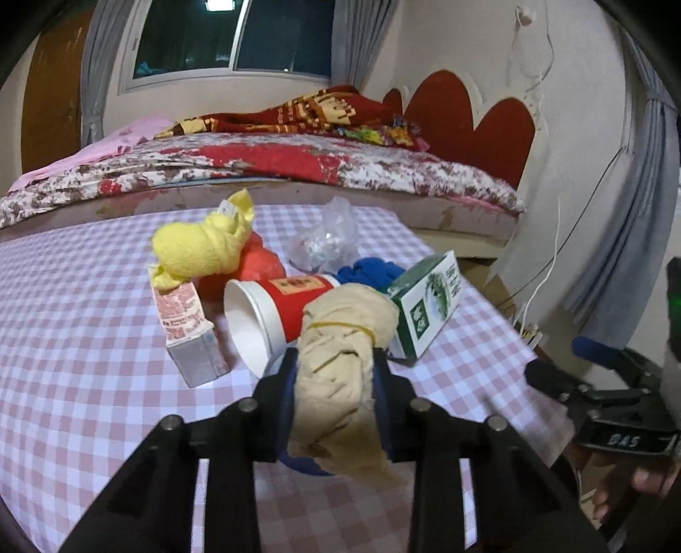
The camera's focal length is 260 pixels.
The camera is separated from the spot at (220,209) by 0.200 m.
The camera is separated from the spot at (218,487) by 0.043 m.
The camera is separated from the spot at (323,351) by 0.105 m.
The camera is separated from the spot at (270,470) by 0.128 m.
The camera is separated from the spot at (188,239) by 0.170 m.
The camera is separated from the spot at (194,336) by 0.144 m.
